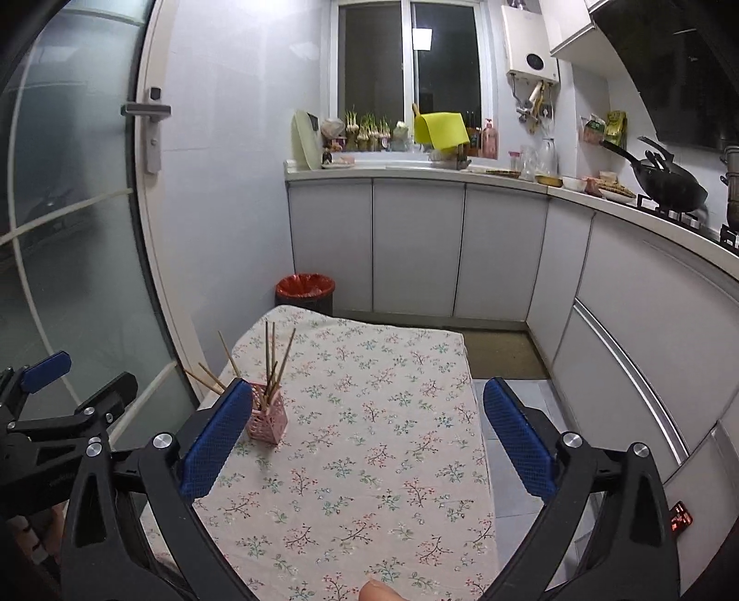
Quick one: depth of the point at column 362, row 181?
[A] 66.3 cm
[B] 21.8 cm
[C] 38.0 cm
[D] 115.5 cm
D

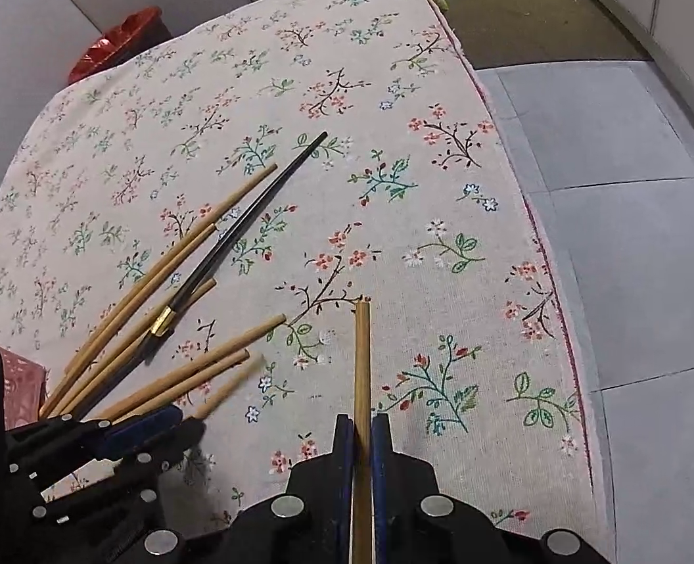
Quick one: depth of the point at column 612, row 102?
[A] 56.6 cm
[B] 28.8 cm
A

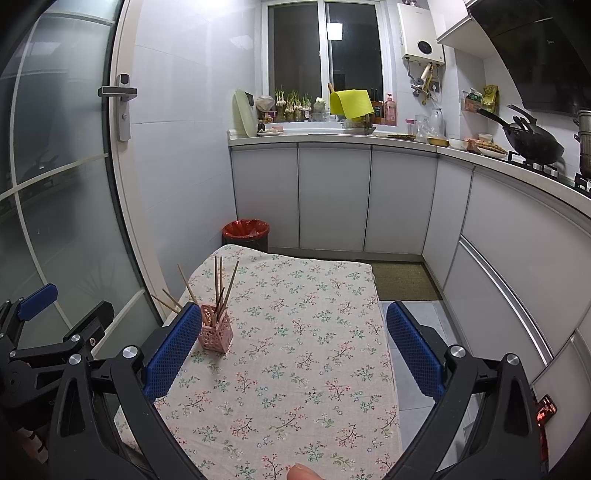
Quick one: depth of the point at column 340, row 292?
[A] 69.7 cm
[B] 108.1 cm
A

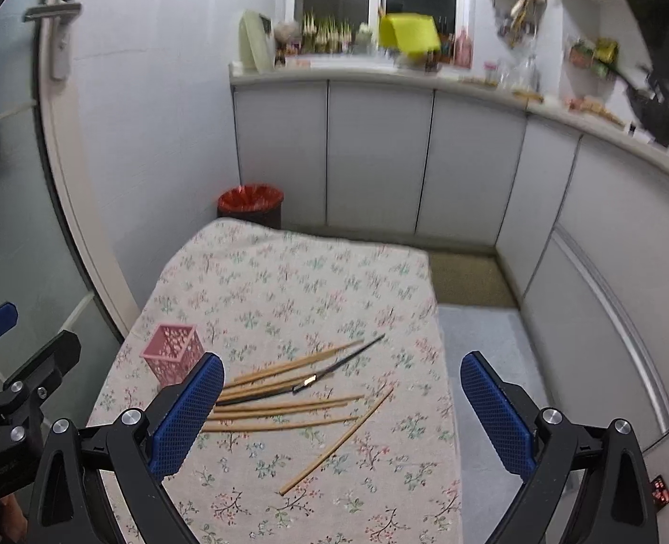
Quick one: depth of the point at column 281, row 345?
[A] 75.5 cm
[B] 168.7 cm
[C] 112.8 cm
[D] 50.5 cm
D

